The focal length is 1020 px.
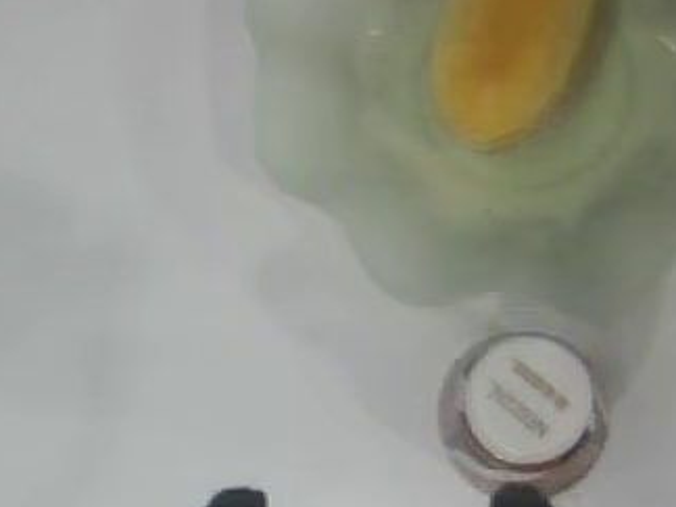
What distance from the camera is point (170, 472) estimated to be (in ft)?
1.40

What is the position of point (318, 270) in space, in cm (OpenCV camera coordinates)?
(-0.8, 0.7, 43.5)

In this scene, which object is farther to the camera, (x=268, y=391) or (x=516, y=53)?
(x=268, y=391)

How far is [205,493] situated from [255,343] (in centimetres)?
6.5

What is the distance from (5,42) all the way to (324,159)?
6.90 inches

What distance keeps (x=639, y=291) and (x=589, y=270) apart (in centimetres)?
2.1

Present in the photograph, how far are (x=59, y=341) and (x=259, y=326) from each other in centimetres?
8.8

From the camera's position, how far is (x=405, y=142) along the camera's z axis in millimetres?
440

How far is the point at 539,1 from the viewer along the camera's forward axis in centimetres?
37.7

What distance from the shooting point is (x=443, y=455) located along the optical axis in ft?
1.35

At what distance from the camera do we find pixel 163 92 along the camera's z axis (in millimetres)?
463

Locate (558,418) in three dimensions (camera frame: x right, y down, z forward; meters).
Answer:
(0.054, 0.041, 0.250)

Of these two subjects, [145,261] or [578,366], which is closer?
[578,366]

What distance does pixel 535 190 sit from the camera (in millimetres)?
428

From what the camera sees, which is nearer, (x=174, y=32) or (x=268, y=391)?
(x=268, y=391)

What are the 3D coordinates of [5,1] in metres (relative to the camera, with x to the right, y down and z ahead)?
(-0.154, -0.116, 0.485)

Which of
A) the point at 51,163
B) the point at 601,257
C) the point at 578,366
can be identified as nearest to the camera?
the point at 578,366

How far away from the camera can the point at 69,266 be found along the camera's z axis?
45.3 centimetres

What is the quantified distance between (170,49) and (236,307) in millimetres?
123

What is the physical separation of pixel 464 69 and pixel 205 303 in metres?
0.15

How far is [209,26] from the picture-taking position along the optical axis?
467 millimetres

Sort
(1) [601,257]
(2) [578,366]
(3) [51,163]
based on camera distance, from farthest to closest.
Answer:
(3) [51,163] → (1) [601,257] → (2) [578,366]

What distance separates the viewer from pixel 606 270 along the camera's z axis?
41.7 cm
